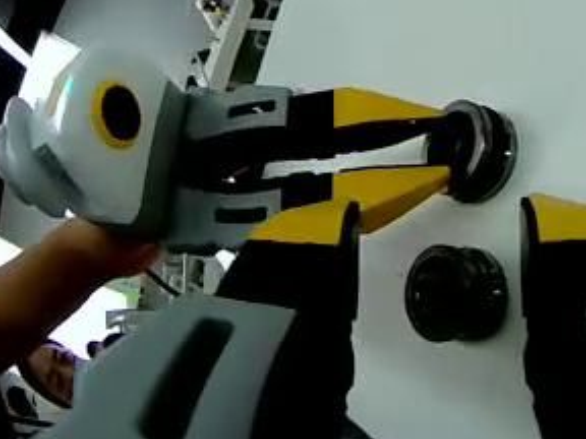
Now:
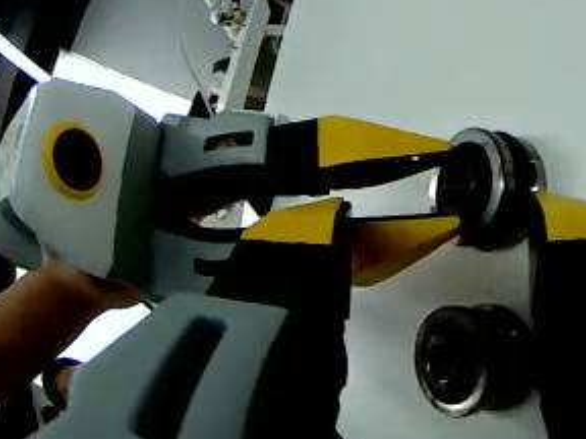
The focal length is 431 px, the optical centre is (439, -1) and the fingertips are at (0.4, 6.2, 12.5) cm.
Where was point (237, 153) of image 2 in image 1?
[259, 118]
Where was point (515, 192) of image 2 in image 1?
[493, 153]
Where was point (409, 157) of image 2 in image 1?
[408, 121]
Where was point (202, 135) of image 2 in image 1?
[226, 104]
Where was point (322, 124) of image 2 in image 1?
[337, 94]
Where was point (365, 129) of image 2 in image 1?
[372, 98]
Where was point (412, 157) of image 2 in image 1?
[410, 121]
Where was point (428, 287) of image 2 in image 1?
[419, 227]
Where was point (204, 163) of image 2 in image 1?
[228, 127]
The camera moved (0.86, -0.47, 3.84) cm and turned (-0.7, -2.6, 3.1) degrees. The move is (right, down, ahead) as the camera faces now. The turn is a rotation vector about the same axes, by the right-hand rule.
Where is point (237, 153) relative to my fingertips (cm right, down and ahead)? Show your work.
Same point in image 1: (259, 118)
Lens distortion: too large to triangulate
Depth ≈ 14.5 cm
Right of the camera ≈ -7.8 cm
Down from the camera ≈ 5.9 cm
From the fingertips = (right, down, depth) − fingertips = (-7.8, 5.9, 14.5) − (0.4, 6.2, 12.5) = (-8.2, -0.3, 2.0) cm
Would closing now pinch that exact spot? no
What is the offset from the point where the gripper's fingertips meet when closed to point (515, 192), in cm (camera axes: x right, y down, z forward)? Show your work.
Same point in image 1: (493, 153)
Lens distortion: too large to triangulate
Depth ≈ 12.4 cm
Right of the camera ≈ 2.4 cm
Down from the camera ≈ 6.1 cm
From the fingertips = (right, down, depth) − fingertips = (2.4, 6.1, 12.4) − (0.4, 6.2, 12.5) = (2.0, -0.1, -0.1) cm
Would closing now pinch that exact spot? yes
